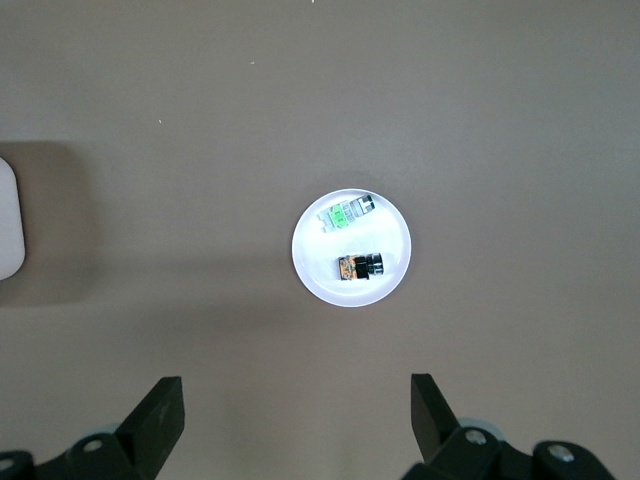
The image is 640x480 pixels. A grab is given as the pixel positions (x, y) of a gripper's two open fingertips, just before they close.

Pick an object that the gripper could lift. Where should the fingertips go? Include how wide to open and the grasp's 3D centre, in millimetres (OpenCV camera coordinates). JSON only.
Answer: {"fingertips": [[302, 207], [352, 227]], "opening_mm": 83, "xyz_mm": [8, -37, 603]}

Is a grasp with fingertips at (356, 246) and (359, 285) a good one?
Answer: Yes

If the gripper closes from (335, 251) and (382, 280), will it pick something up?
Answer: Yes

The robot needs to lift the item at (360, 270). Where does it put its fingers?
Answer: [[357, 247], [362, 283]]

